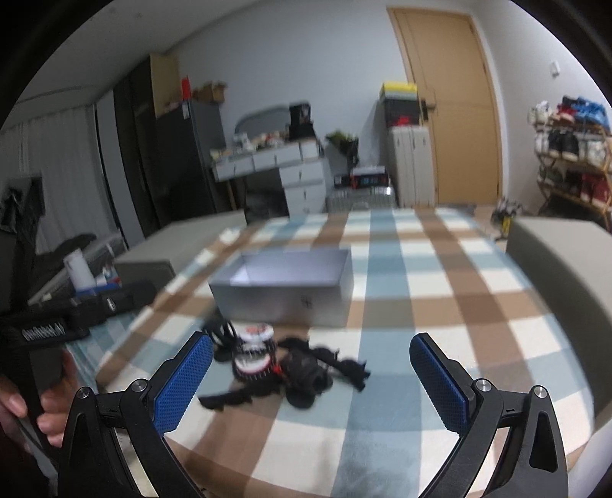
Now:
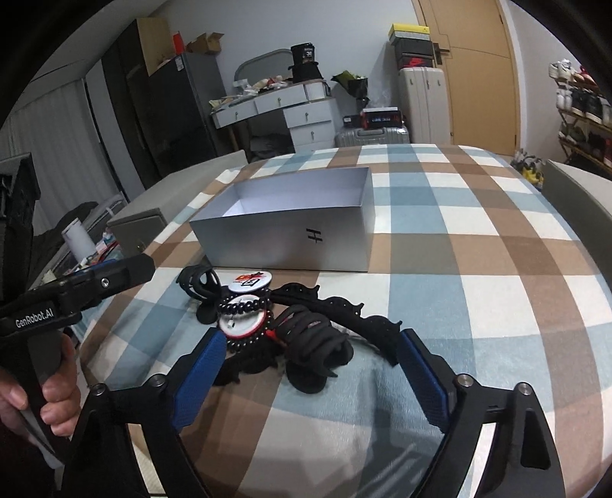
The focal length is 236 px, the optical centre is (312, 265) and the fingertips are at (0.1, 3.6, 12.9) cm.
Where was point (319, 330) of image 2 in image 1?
[309, 363]
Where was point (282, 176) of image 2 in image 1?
[281, 250]
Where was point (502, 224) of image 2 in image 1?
[458, 284]
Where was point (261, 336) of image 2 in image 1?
[268, 373]
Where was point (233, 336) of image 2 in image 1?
[246, 372]
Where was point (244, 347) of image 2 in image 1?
[255, 380]
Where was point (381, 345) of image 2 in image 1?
[351, 377]
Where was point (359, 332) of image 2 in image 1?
[337, 367]
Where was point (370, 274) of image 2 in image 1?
[347, 329]
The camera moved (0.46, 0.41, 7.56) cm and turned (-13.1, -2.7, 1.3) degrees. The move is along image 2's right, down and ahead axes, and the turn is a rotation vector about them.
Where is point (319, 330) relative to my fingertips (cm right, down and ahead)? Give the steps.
Match in image 1: (309, 363)
Lens distortion: too large to triangulate
Estimated depth ≈ 12.3 cm
Right of the camera = (x - centre x) × depth / focal length = (319 - 312) × 12.3 / 236 = 0.4 cm
Down from the camera = (y - centre y) × depth / focal length = (330 - 265) × 12.3 / 236 = 3.4 cm
Offset = (right, down, depth) - fingertips = (0.4, 3.4, 12.3) - (0.1, 3.6, 12.9) = (0.3, -0.2, -0.6) cm
Between the fingers? yes
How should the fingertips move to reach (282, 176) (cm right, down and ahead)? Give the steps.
Match in image 1: (281, 250)
Lens distortion: too large to triangulate
Estimated depth ≈ 26.4 cm
Right of the camera ≈ -3.5 cm
Down from the camera ≈ -10.5 cm
Offset = (right, down, depth) - fingertips = (-3.5, -10.5, 26.4) - (0.1, 3.6, 12.9) = (-3.6, -14.1, 13.5) cm
Between the fingers? no
